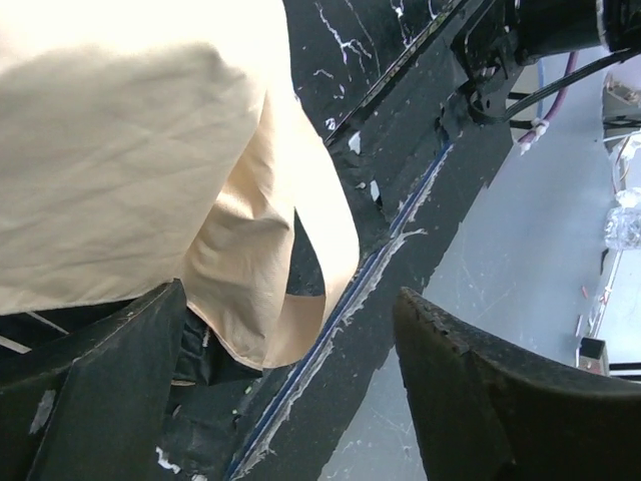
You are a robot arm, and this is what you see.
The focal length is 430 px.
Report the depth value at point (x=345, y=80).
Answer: 22 cm.
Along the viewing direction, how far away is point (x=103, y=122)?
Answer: 9 cm.
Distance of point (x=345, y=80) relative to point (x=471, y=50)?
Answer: 13 cm.
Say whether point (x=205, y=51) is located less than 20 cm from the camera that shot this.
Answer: Yes.
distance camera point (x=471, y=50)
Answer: 30 cm.
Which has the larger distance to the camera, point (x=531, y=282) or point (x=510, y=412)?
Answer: Point (x=531, y=282).
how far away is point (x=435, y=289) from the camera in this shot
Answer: 30 cm.
